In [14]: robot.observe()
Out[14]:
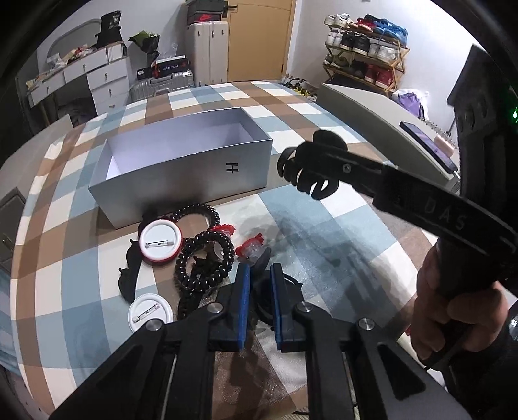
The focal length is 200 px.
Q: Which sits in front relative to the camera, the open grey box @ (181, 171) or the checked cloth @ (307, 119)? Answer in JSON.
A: {"result": "open grey box"}
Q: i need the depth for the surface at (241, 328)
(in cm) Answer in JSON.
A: {"result_cm": 7.1}
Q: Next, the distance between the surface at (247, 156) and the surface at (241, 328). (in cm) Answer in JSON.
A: {"result_cm": 15.4}
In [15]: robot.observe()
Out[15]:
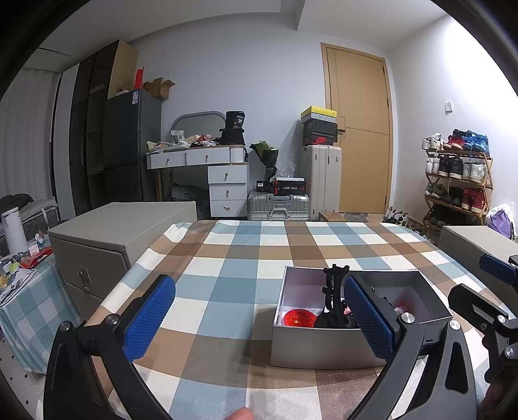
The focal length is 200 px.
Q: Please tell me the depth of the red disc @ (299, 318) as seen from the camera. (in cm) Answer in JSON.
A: {"result_cm": 21.3}
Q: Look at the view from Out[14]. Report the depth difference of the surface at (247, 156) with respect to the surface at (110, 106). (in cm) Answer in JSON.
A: {"result_cm": -89.4}
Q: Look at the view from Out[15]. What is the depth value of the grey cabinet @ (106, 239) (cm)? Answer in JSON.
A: {"result_cm": 32.9}
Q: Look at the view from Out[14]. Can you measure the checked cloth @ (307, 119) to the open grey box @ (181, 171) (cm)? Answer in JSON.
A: {"result_cm": 30.9}
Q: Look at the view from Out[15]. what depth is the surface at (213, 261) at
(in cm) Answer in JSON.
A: {"result_cm": 36.2}
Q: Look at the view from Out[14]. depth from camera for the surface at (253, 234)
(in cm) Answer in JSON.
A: {"result_cm": 19.1}
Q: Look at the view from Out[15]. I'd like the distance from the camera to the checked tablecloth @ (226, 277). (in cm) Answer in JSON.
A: {"result_cm": 31.3}
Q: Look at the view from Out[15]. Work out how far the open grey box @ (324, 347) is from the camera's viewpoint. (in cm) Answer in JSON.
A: {"result_cm": 13.5}
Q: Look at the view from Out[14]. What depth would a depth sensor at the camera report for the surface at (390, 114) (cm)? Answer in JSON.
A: {"result_cm": 37.0}
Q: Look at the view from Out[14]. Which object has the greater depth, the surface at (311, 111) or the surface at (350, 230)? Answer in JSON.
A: {"result": "surface at (311, 111)"}
